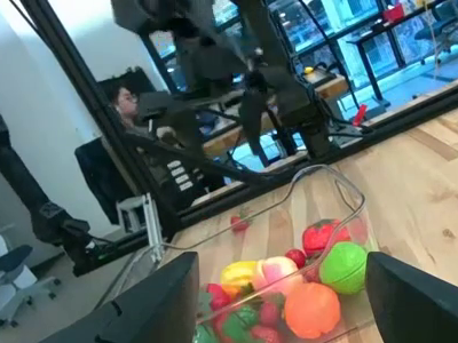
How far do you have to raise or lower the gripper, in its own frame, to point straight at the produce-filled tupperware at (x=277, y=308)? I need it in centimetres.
13.3 down

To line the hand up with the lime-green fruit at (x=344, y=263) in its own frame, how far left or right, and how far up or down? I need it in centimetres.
6.1 right / 9.7 down

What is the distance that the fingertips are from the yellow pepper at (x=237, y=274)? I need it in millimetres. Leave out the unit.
270

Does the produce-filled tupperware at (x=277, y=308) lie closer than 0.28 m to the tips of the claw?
Yep.

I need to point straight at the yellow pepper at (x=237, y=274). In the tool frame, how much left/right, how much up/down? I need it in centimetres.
3.0 left / 14.1 down

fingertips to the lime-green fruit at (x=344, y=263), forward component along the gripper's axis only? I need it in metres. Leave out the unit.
0.173

